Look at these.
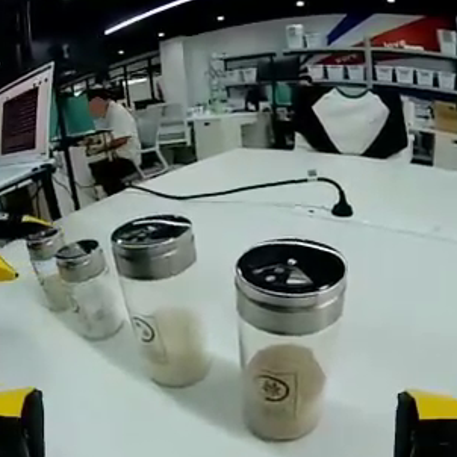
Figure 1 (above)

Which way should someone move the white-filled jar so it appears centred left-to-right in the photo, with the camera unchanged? right
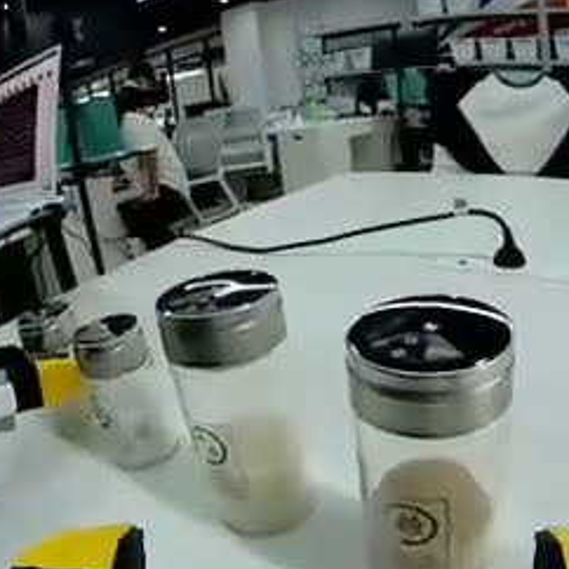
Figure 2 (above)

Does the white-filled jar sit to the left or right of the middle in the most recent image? right
